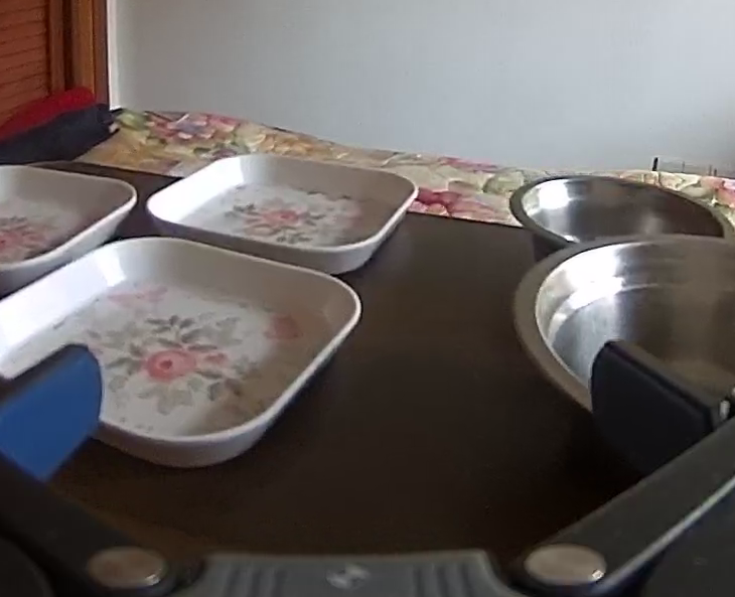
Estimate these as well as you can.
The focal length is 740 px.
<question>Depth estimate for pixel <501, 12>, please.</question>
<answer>200.2 cm.</answer>
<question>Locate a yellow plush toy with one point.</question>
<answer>No yellow plush toy in view.</answer>
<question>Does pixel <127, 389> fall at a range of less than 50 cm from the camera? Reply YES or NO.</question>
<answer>YES.</answer>
